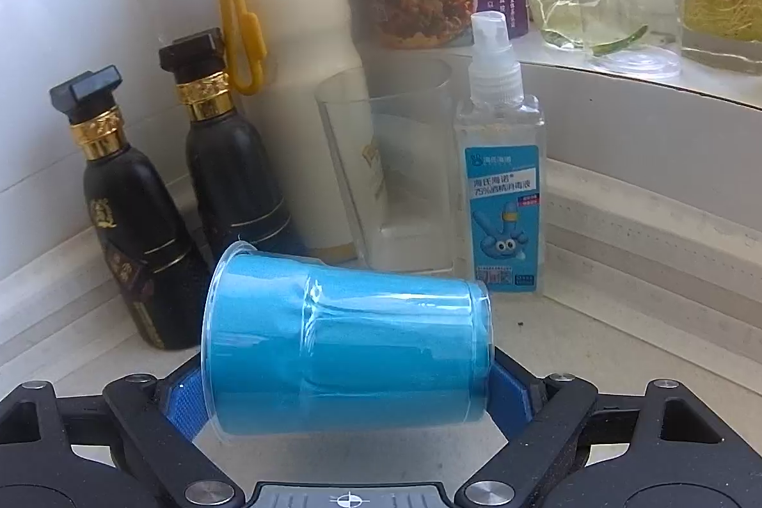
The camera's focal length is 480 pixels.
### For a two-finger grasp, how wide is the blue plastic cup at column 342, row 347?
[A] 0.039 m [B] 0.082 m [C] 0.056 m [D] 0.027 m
[A] 0.039 m

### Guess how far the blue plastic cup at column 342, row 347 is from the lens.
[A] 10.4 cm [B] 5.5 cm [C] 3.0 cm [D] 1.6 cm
[A] 10.4 cm

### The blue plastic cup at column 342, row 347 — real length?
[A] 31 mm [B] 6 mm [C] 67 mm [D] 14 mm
[C] 67 mm

